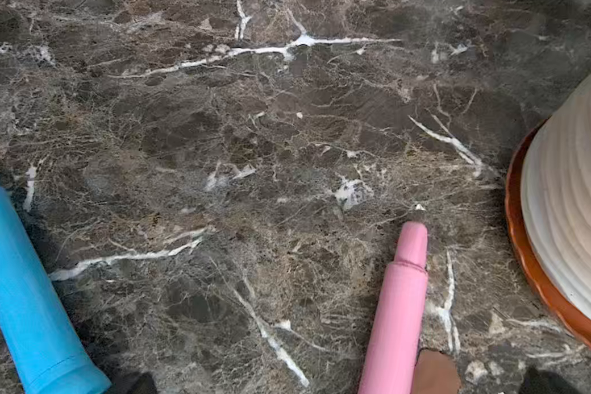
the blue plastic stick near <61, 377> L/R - Left
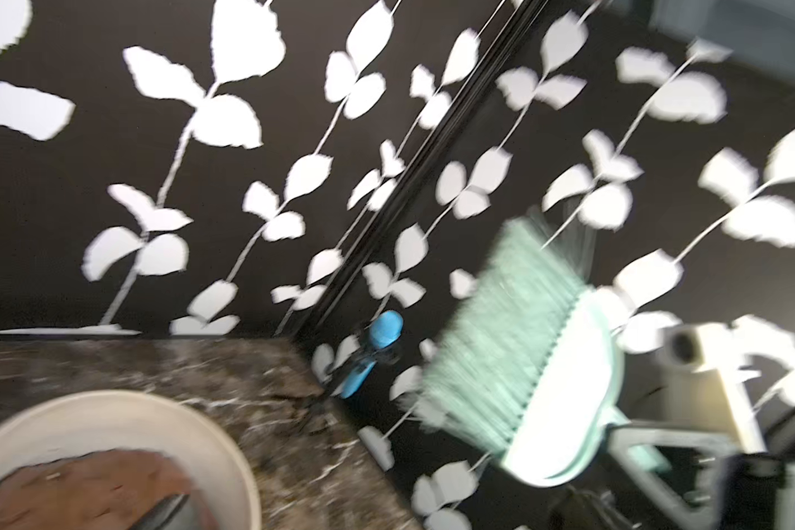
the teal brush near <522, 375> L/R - Right
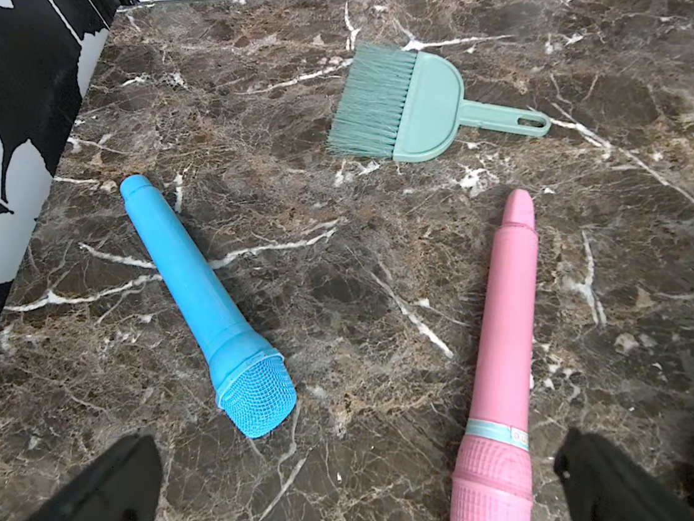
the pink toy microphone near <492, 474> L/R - Right
